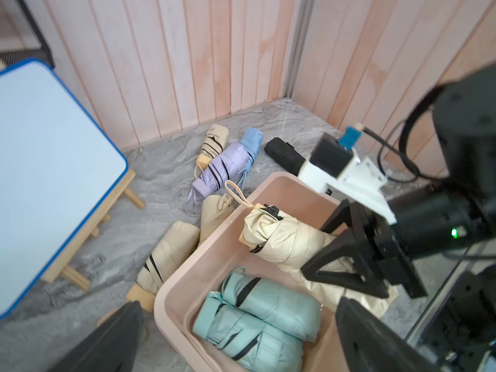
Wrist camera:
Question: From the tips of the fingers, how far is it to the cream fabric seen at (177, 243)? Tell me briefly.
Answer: My estimate: 32.0 cm.

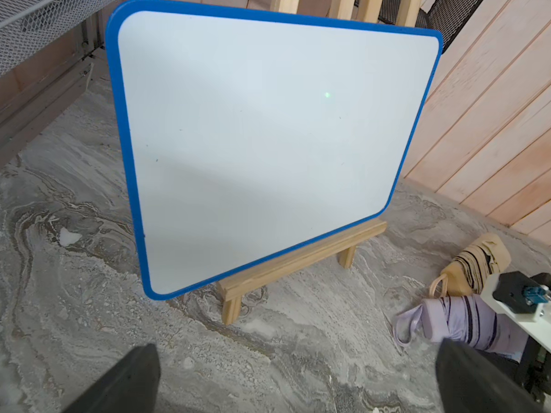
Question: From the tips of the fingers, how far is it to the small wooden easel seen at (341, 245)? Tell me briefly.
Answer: My estimate: 25.4 cm.

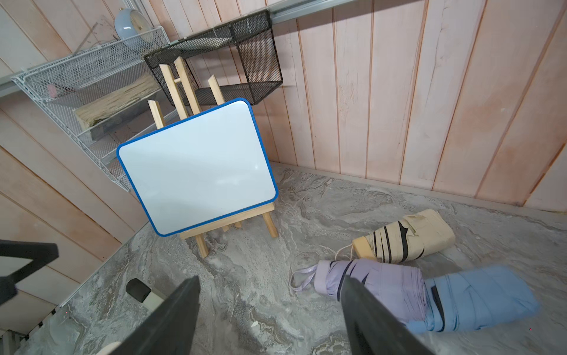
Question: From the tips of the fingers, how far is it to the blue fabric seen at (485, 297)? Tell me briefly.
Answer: My estimate: 34.3 cm.

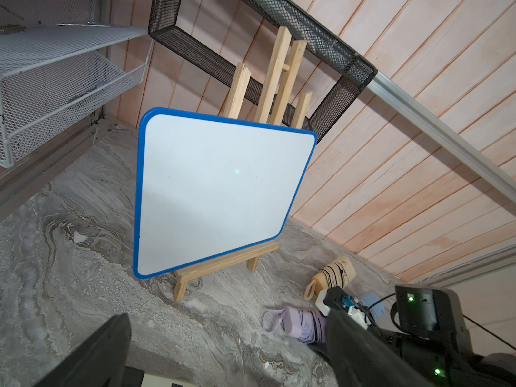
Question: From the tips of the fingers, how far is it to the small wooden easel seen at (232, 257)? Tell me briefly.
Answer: My estimate: 27.1 cm.

